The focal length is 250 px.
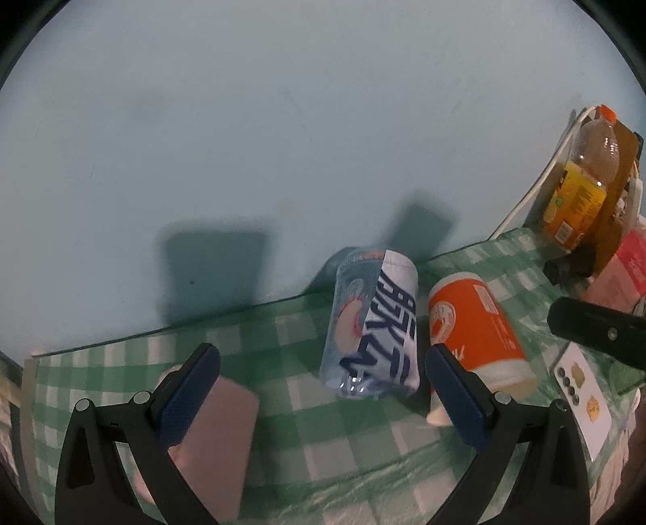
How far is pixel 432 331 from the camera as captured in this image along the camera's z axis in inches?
6.73

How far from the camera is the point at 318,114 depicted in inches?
4.95

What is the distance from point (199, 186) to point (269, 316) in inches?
4.93

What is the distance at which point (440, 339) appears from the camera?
0.155 m

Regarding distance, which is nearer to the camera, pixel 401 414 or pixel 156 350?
pixel 401 414

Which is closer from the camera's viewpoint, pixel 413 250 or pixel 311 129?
pixel 311 129

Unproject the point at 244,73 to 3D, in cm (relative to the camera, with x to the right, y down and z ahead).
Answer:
(-4.0, -10.4, 9.4)

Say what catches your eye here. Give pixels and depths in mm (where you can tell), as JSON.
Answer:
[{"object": "orange paper cup", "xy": [476, 327], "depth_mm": 134}, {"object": "yellow-labelled drink bottle", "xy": [581, 190]}, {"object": "green checked tablecloth", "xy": [282, 387], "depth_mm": 174}, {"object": "white card", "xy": [581, 400]}]

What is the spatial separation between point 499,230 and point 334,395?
308mm

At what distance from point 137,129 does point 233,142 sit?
0.060 m

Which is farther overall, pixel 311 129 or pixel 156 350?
pixel 156 350

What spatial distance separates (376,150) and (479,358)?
0.491ft

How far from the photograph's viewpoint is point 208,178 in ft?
0.438

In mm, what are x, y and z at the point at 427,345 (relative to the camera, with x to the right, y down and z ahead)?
(92, 64, 195)

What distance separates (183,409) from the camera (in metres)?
0.067

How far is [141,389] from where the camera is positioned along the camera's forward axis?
15.7cm

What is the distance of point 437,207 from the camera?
0.712ft

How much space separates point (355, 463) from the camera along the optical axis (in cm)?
13.6
